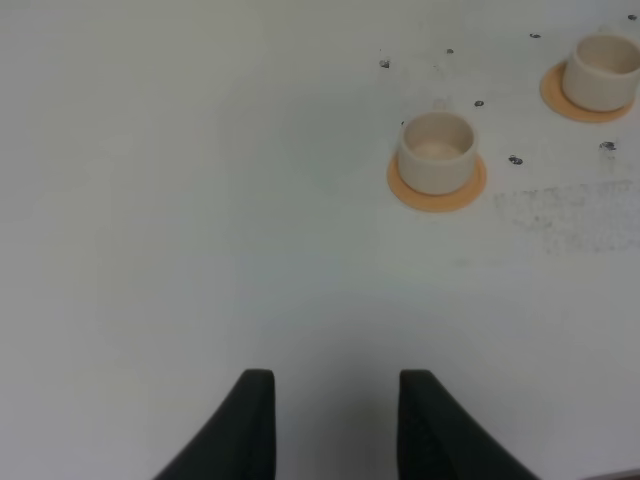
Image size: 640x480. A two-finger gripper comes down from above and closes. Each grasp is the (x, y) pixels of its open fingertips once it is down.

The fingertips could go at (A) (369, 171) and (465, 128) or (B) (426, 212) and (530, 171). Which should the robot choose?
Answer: A

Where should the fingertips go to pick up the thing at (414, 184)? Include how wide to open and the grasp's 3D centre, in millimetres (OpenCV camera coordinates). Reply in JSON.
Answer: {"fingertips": [[382, 159], [489, 167]], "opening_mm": 76, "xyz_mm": [80, -58, 440]}

